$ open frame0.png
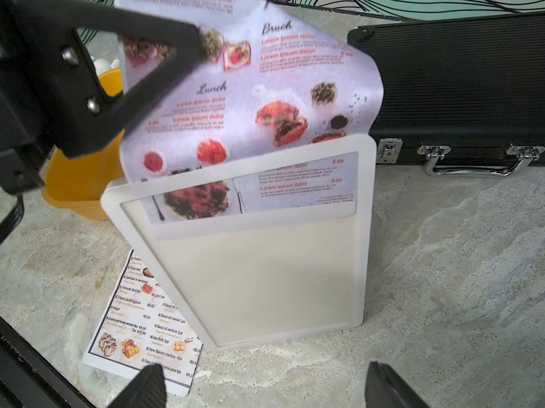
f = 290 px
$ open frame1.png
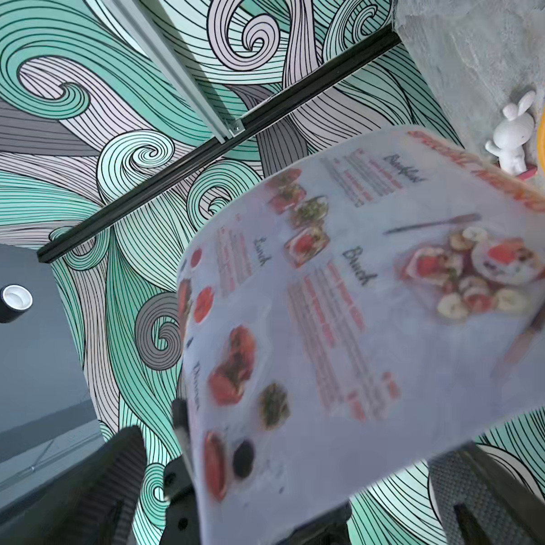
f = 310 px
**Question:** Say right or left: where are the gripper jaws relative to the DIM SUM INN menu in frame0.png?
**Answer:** right

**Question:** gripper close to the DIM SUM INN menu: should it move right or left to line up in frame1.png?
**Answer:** right

